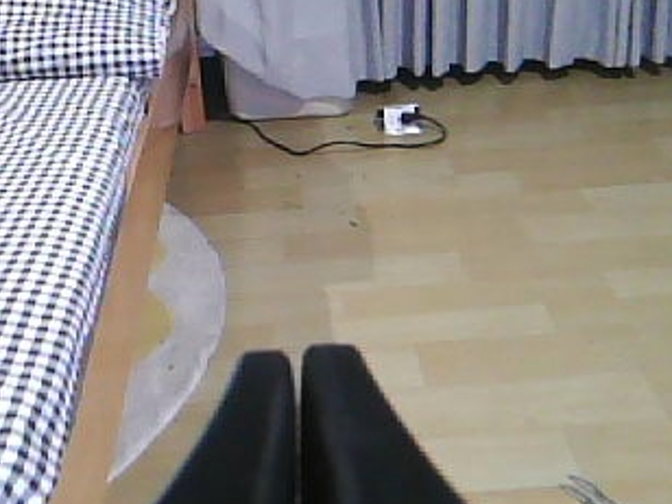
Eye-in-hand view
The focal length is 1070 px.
I wonder if the surface at (x=622, y=145) is further away from the camera than the surface at (x=592, y=260). Yes or no?
=> Yes.
i need the depth for the surface at (x=337, y=204)
(in feet)
=> Approx. 7.6 ft.
Measure the straight-line distance from the surface at (x=622, y=145) to the surface at (x=605, y=33). (in feet)
=> Approx. 1.6 ft.
does the camera sit more than 20 ft from the surface at (x=273, y=147)
Yes or no?
=> No.
Can you tell if the surface at (x=420, y=415) is more than 10 ft away from the camera? Yes or no?
=> No.
I want to know how far the surface at (x=173, y=365) is from the surface at (x=273, y=147). (in feet)
=> Approx. 3.1 ft.
What's the spatial distance between the surface at (x=337, y=204) and the surface at (x=592, y=260), in feet?
=> Approx. 1.8 ft.
